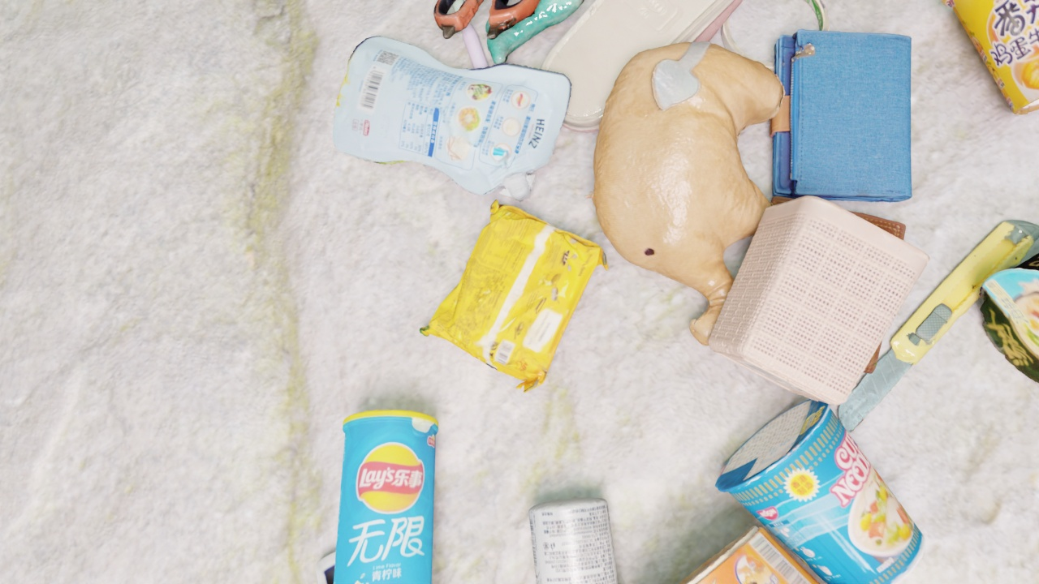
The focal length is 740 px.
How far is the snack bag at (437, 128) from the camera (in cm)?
61.9
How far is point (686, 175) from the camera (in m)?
0.526
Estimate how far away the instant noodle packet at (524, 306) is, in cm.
58.4
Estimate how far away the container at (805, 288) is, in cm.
50.2
